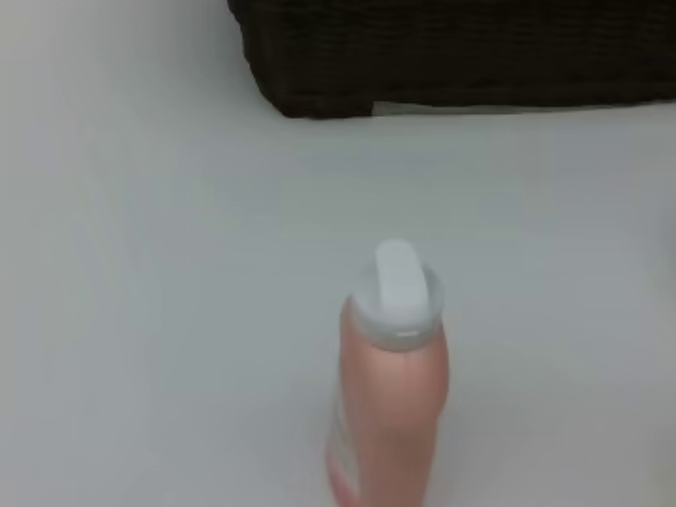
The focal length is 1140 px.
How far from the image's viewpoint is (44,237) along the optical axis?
483 mm

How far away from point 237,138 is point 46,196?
0.092m

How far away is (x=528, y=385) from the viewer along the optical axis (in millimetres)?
450

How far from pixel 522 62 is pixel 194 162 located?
0.506 ft

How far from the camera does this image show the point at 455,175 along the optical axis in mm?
522

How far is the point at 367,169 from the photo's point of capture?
20.54 inches

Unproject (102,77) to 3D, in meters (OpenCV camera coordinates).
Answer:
(-0.114, -0.085, 0.551)

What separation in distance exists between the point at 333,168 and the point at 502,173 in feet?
0.253

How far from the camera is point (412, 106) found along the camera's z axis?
0.542 meters

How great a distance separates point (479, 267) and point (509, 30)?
10.2 cm

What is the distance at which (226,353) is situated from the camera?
450 millimetres

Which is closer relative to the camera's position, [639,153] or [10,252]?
[10,252]

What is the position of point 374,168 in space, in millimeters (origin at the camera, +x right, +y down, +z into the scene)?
(17, -39, 523)

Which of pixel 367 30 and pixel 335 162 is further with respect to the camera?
pixel 335 162

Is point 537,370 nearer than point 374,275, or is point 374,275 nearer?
point 374,275

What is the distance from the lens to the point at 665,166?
533mm

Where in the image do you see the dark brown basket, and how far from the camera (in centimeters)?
(507, 25), 49.2 centimeters

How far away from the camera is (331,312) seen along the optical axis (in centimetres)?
46.7

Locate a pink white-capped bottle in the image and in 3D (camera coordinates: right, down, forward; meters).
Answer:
[389, 406], at (0.016, 0.046, 0.343)
